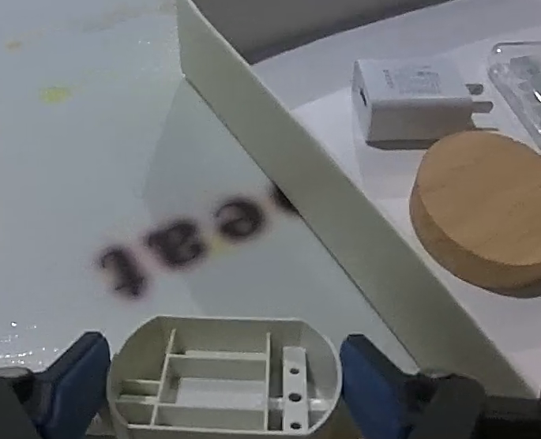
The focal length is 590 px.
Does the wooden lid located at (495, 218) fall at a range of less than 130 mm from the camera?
No.

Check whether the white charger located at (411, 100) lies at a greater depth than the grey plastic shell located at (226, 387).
Yes.

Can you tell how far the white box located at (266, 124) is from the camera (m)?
Around 0.211 m.

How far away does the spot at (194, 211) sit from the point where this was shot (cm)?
22.4 cm, roughly.

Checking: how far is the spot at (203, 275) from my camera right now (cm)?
Roughly 20.5 cm from the viewpoint.

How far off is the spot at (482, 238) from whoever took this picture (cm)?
Somewhere near 19.8 cm.

